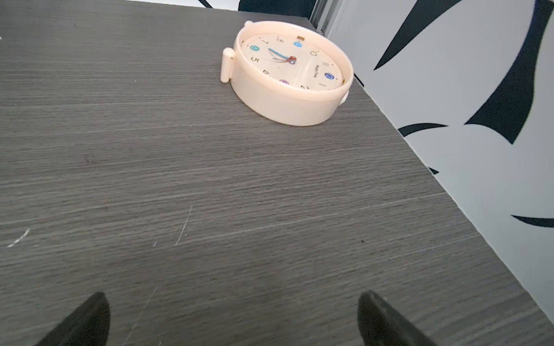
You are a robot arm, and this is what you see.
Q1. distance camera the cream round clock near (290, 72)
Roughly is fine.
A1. Around 25 cm

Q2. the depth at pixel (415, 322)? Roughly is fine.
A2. Around 18 cm

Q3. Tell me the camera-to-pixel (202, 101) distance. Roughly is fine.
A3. Around 23 cm

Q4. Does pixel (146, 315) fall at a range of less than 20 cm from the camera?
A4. Yes

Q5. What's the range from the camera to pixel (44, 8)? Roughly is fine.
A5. Around 25 cm

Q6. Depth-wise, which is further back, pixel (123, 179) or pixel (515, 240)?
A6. Pixel (515, 240)

